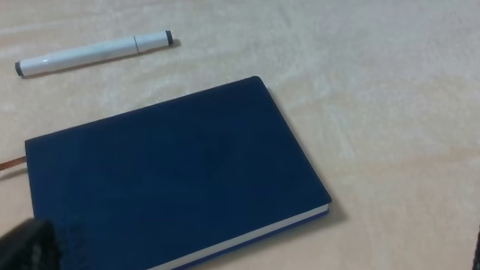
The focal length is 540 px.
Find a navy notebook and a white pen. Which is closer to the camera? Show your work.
Navy notebook: pixel (152, 190), depth ~ 41.4 cm
White pen: pixel (136, 44), depth ~ 53.1 cm
Comparison: 41.4 < 53.1
Closer to the camera: navy notebook
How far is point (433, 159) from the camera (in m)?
0.451
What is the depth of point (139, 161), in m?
0.433
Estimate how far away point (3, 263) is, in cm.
9.5
